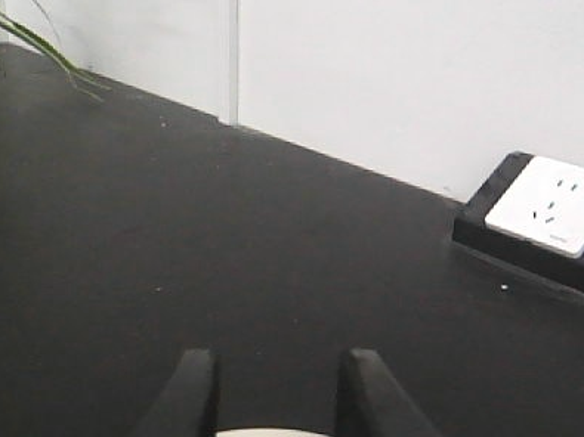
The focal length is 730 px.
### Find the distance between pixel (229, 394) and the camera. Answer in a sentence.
Along the camera's viewing axis, pixel (229, 394) is 44.8cm out.

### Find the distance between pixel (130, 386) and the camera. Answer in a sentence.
Looking through the camera, pixel (130, 386) is about 45.3cm away.

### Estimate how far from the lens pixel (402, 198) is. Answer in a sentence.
The z-distance from the camera to pixel (402, 198) is 75.4cm.

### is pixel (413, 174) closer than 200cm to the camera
yes

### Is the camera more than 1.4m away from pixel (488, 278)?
no

